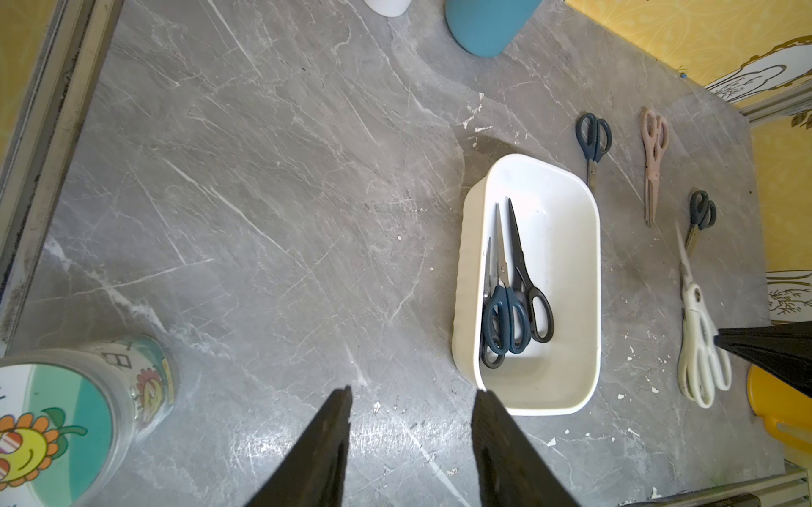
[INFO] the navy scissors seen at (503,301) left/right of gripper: right
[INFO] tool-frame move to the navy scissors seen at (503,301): right by 11.0 cm, down by 11.4 cm, forward by 20.2 cm
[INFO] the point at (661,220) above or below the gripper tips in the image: above
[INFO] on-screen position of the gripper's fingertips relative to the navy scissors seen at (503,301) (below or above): below
